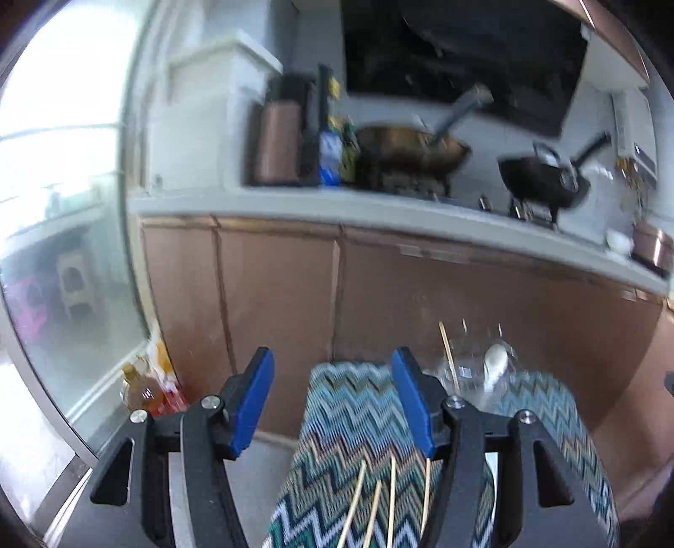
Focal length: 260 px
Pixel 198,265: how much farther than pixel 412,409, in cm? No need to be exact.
Approximately 44 cm.

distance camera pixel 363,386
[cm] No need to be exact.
Approximately 47 cm.

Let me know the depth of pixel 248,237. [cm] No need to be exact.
Approximately 47 cm.

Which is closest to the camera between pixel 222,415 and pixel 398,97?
Pixel 222,415.

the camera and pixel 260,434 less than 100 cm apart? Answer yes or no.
Yes.

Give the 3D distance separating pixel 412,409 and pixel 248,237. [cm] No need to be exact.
Approximately 45 cm.

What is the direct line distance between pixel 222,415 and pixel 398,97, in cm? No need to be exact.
Approximately 104 cm.

